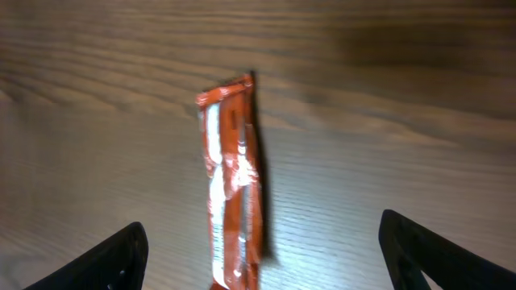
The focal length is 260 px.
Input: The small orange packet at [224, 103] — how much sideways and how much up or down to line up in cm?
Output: 2.5 cm to the left, then 1.5 cm up.
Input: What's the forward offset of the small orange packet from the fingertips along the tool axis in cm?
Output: 12.5 cm.
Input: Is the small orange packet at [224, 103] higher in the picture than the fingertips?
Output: Yes.
